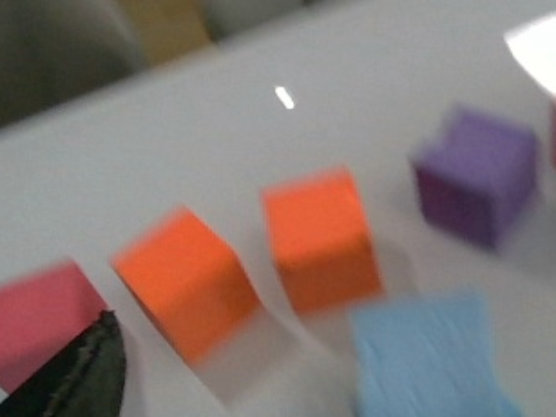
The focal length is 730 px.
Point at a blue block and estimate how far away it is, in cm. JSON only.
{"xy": [430, 407], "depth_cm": 28.4}
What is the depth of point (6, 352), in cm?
41.3
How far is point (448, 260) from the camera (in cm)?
47.3
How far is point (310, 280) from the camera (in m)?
0.43
